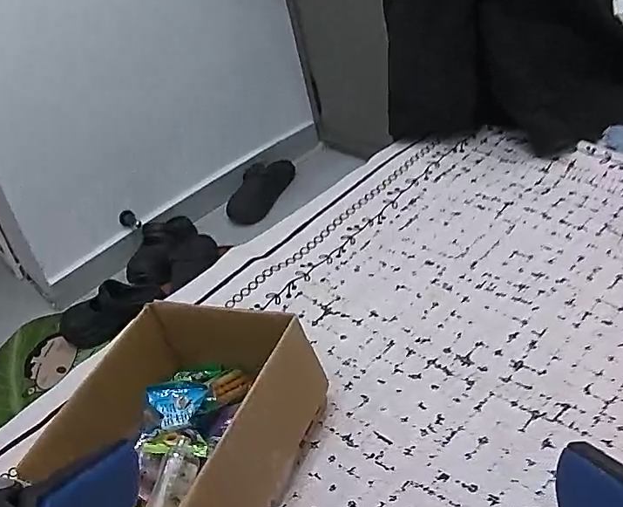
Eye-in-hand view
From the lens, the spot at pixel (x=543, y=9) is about 0.70 metres away.
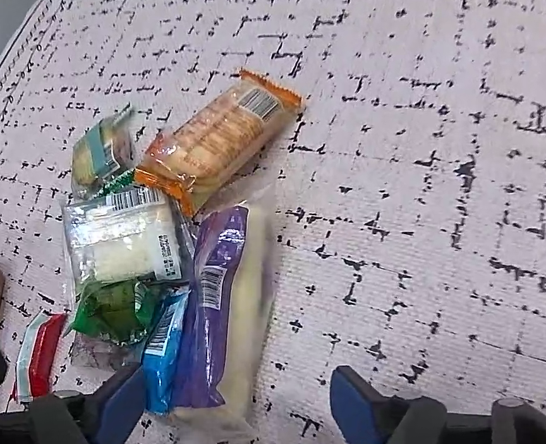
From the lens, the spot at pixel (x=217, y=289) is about 0.22 metres away.
